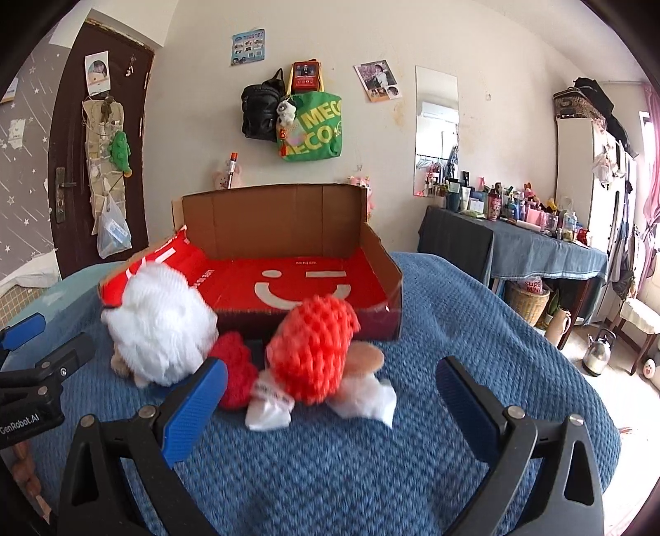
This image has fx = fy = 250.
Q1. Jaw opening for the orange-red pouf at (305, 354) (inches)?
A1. 2.0 inches

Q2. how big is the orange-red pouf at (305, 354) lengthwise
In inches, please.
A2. 3.1 inches

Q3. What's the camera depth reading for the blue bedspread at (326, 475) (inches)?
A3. 4.8 inches

